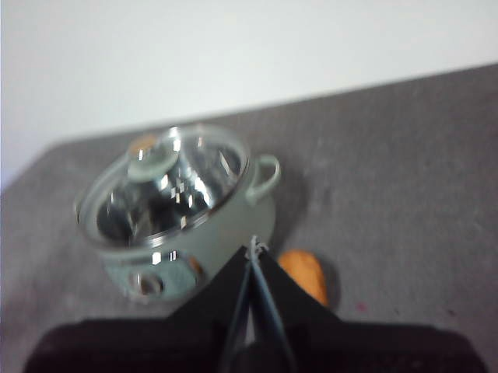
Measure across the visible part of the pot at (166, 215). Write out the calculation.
True size ≈ 21.2 cm
Edges: (102, 258), (251, 156)
Size in pixels = √((251 - 102)² + (258 - 156)²) = 181 px
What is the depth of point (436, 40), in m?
0.662
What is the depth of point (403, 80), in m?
0.725
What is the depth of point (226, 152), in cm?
50.8
